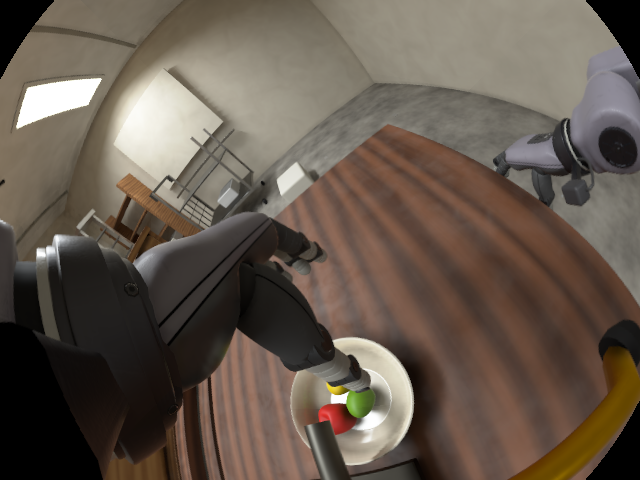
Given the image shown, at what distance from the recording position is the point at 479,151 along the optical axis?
3.883 ft

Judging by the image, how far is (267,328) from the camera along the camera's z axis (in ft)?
0.241

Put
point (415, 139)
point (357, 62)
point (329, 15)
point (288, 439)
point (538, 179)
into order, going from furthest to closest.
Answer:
point (357, 62) → point (329, 15) → point (415, 139) → point (288, 439) → point (538, 179)

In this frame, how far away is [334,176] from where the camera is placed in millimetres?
506

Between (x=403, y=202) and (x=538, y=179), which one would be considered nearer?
(x=538, y=179)

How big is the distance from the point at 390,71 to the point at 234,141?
2.810 meters

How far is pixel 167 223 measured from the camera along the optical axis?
311.7 centimetres

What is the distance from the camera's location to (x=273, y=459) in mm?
204

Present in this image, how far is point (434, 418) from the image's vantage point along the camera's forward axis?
148 millimetres

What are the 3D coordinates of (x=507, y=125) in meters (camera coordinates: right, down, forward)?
(1.505, -0.919, 1.086)

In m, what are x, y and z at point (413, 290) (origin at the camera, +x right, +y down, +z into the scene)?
(0.118, 0.064, 0.250)

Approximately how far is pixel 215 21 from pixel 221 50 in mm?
587

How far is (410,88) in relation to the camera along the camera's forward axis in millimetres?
2291

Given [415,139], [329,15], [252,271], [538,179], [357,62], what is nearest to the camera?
[252,271]

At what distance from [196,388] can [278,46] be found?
13.439 ft

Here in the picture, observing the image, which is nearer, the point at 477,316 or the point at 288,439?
the point at 477,316

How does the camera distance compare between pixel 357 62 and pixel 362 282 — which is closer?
pixel 362 282

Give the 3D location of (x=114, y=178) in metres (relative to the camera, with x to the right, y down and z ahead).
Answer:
(-4.014, -1.201, 2.722)

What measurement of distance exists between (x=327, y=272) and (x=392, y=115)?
2.484 meters

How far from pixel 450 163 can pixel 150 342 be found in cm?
41.0

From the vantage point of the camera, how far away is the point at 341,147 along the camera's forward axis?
2427 millimetres

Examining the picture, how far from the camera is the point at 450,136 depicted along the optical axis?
1.434 m
